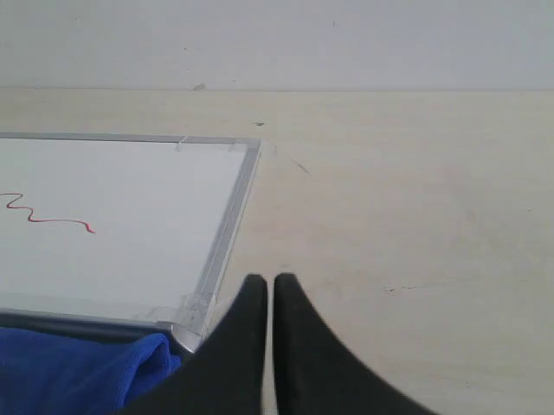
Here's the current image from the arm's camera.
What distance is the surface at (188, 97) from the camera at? roughly 67.5 centimeters
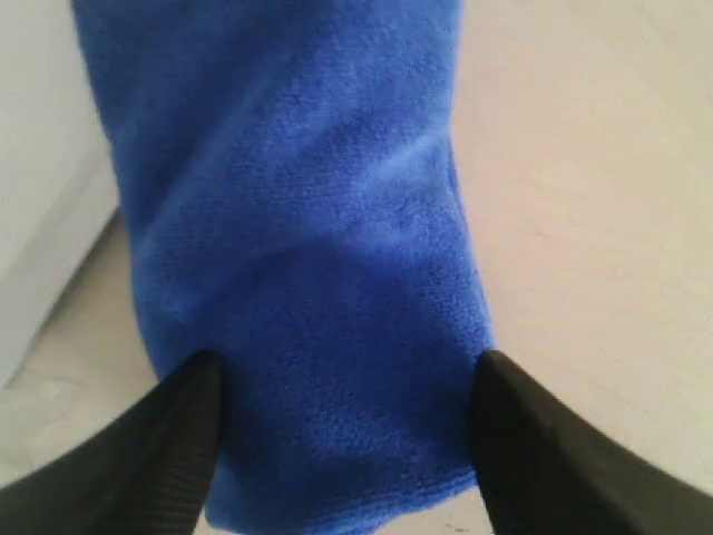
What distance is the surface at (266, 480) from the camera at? roughly 10.7 centimeters
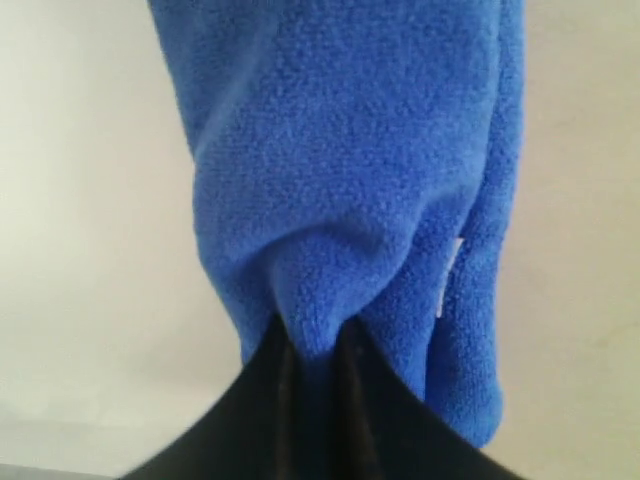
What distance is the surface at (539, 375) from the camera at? roughly 14.4 centimeters
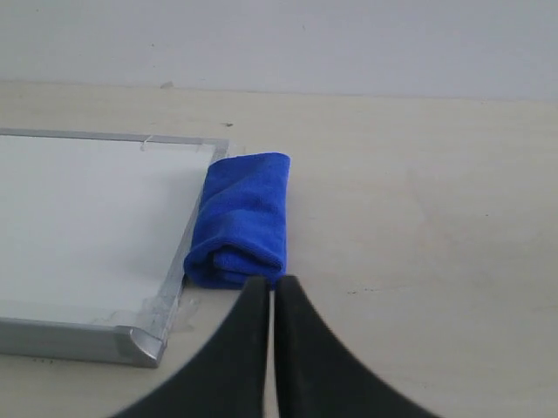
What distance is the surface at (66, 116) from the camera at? roughly 58.6 centimeters
